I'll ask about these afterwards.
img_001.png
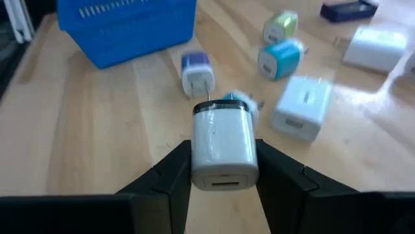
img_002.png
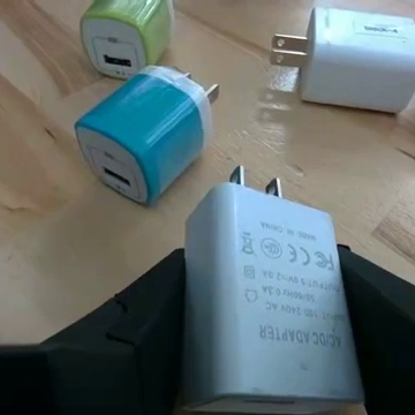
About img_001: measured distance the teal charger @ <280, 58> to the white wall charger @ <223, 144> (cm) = 13.9
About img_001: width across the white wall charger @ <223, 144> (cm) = 2.8
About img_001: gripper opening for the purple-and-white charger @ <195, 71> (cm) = 2.8
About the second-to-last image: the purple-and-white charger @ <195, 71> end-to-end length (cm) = 4.4
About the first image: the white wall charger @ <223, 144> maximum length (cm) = 4.4
